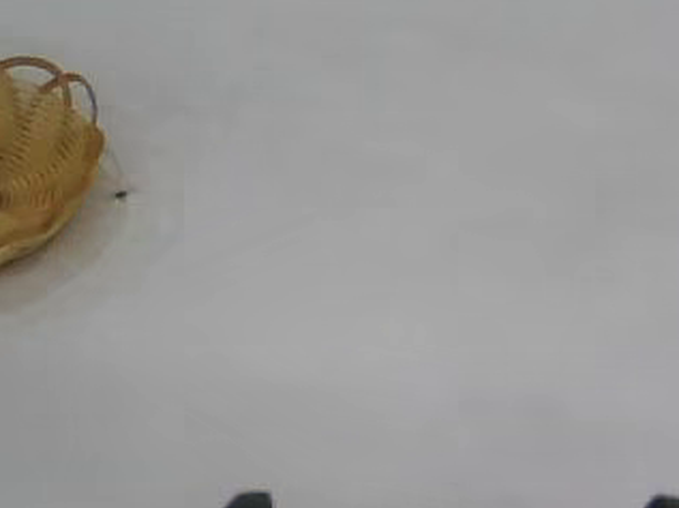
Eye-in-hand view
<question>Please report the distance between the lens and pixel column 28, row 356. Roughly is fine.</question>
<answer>About 0.43 m</answer>
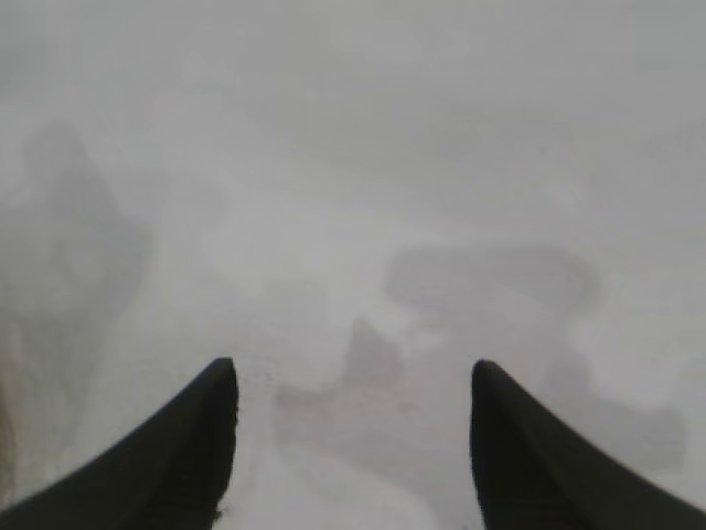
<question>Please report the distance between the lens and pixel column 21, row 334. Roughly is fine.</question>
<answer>About 0.31 m</answer>
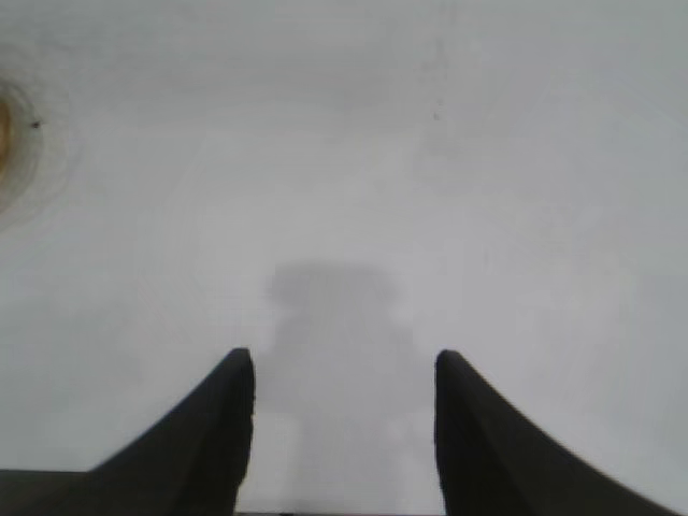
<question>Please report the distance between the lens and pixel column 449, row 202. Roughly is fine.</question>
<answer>About 0.40 m</answer>
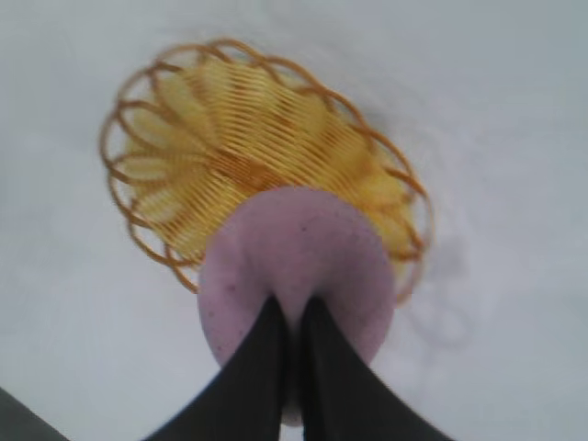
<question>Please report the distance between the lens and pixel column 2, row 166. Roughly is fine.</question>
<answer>About 0.30 m</answer>
